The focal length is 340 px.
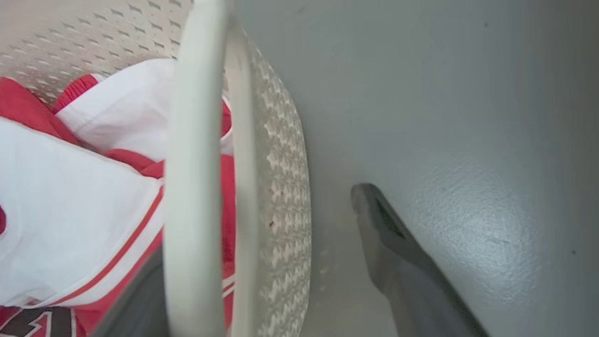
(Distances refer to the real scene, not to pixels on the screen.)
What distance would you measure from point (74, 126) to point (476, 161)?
0.825ft

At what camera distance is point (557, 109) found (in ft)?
0.616

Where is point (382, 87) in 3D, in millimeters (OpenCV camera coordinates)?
(53, -52, 218)

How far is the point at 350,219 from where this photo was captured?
0.215m

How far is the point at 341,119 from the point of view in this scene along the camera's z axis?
0.222 metres

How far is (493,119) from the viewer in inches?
7.79

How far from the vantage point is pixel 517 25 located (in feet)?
0.649

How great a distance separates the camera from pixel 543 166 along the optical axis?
0.188 m

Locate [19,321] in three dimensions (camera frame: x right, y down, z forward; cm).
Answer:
(-18.5, 10.2, 20.4)

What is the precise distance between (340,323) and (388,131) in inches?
4.88

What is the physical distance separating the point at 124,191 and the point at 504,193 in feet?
0.697

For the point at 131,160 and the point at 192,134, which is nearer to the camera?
the point at 192,134

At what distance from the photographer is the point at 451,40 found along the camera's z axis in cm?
20.8

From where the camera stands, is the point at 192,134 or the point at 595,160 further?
the point at 595,160

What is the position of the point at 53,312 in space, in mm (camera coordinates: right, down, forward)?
(-166, 98, 212)

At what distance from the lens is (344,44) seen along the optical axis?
22.6 cm

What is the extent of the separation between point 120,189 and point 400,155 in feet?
0.547

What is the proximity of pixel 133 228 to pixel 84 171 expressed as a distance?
4.4 cm

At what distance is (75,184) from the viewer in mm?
185

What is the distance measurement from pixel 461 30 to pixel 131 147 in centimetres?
21.9
